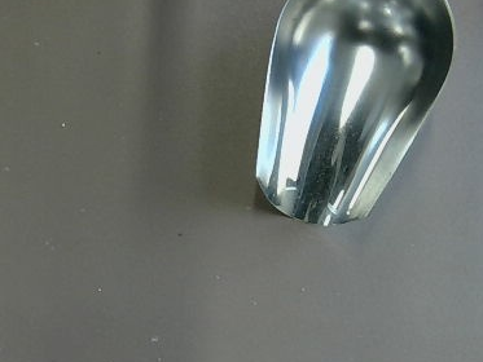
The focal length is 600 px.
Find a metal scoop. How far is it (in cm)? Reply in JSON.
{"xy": [363, 43], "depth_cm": 33.3}
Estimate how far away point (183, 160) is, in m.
0.359
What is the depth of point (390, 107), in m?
0.333
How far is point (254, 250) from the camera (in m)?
0.354
